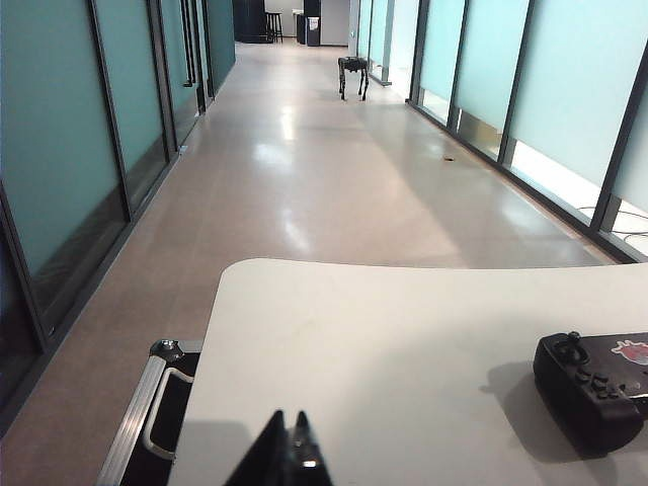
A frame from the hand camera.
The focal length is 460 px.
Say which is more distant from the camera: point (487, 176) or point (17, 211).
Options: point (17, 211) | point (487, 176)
point (487, 176)
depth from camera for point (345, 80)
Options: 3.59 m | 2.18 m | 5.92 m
5.92 m
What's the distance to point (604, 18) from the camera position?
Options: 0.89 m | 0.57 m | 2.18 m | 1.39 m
2.18 m
